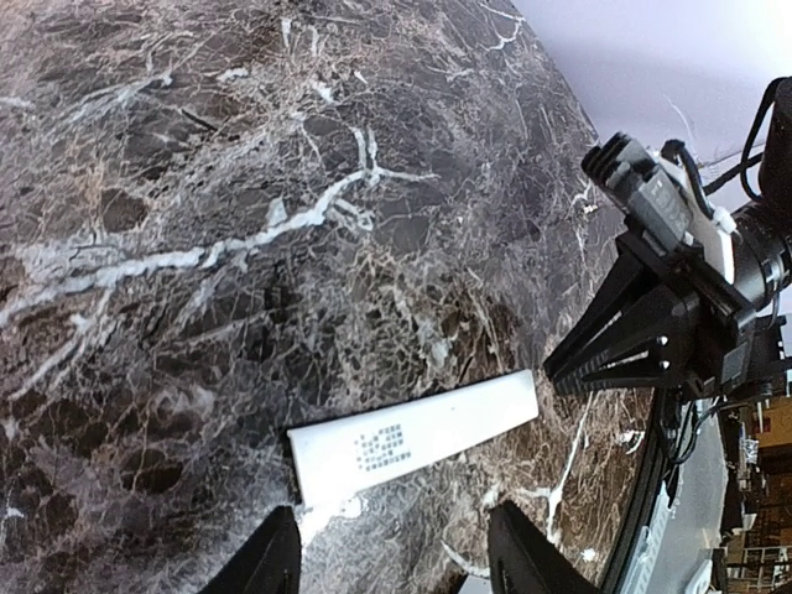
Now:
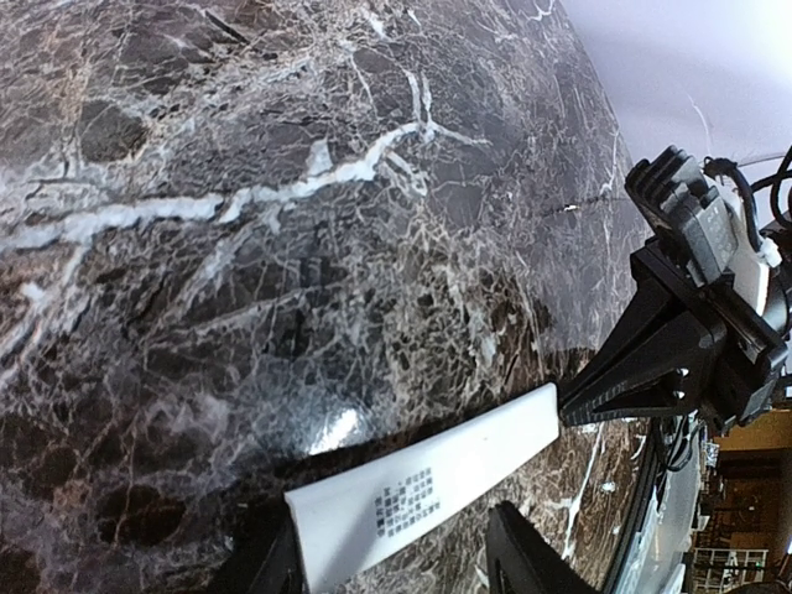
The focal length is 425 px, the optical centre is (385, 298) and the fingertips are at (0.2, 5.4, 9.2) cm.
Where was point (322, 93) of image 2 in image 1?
[277, 160]
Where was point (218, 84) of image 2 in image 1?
[195, 166]
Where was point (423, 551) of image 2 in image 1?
[385, 521]
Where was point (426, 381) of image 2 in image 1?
[377, 379]
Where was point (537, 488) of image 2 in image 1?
[506, 475]
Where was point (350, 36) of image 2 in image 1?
[300, 107]
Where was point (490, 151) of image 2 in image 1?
[438, 183]
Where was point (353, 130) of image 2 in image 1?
[304, 186]
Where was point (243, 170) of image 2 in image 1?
[217, 228]
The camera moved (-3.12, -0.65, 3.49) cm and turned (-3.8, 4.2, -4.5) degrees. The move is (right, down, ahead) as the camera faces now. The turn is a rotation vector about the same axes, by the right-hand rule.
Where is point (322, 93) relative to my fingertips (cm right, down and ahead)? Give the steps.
Same point in image 1: (277, 160)
Lens distortion: large, but it has little effect on this depth
Corrected for the turn = (277, 160) rotated by (3.8, -4.2, 4.5) degrees = (253, 115)
Shift in x = 253 - 322 = -69 px
Pixels from centre = 253 - 385 = -132 px
Depth = (focal length · move right - pixels from centre · move ahead) / shift = (425 · (-3.12) - (-132) · 3.49) / (-69) = (-1326 - (-460.68)) / (-69) = -865.32 / (-69) = 12.5 cm
Right of the camera ≈ -2.1 cm
Down from the camera ≈ -6.6 cm
Offset = (right, down, depth) - fingertips = (-2.1, -6.6, 12.5) - (0.2, 5.4, 9.2) = (-2.3, -12.0, 3.3) cm
Between the fingers? no
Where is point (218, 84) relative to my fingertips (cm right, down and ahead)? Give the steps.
Same point in image 1: (195, 166)
Lens distortion: large, but it has little effect on this depth
Corrected for the turn = (195, 166) rotated by (3.8, -4.2, 4.5) degrees = (164, 112)
Shift in x = 164 - 218 = -54 px
Pixels from centre = 164 - 385 = -221 px
Depth = (focal length · move right - pixels from centre · move ahead) / shift = (425 · (-3.12) - (-221) · 3.49) / (-54) = (-1326 - (-771.29)) / (-54) = -554.71 / (-54) = 10.3 cm
Right of the camera ≈ -4.8 cm
Down from the camera ≈ -6.0 cm
Offset = (right, down, depth) - fingertips = (-4.8, -6.0, 10.3) - (0.2, 5.4, 9.2) = (-5.0, -11.4, 1.1) cm
Between the fingers? no
